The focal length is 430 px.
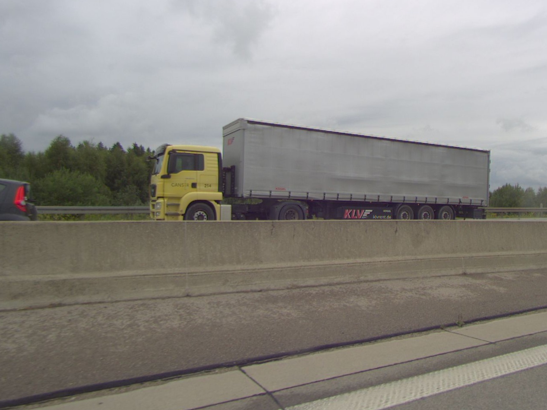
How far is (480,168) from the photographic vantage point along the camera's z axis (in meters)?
21.2

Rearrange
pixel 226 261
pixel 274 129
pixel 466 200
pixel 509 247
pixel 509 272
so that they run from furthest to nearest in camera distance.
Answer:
pixel 466 200
pixel 274 129
pixel 509 247
pixel 509 272
pixel 226 261

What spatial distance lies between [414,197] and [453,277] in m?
13.1

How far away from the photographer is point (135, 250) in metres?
5.66

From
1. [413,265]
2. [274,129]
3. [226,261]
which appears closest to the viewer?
[226,261]

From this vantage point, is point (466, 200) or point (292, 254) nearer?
point (292, 254)

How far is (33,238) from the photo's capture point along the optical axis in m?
5.29

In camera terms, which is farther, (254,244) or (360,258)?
(360,258)

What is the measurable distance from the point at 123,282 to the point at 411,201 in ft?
54.2

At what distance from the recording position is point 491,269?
777cm

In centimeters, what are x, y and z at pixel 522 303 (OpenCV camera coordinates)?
(353, 135, 570)

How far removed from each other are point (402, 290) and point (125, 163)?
54.7 meters

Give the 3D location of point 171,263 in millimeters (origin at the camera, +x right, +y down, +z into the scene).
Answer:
(-1326, 732, 5782)

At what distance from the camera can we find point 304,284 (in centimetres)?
637

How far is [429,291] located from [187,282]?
3.50m

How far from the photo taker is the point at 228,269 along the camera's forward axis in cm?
600

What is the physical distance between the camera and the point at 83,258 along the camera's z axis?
17.8ft

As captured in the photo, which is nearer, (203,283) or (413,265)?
(203,283)

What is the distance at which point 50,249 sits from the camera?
17.6 feet

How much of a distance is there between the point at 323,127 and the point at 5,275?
45.4 ft

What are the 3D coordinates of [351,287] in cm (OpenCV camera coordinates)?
(116, 118, 623)

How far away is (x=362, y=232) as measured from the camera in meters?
6.92

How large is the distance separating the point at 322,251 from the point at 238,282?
1440 mm
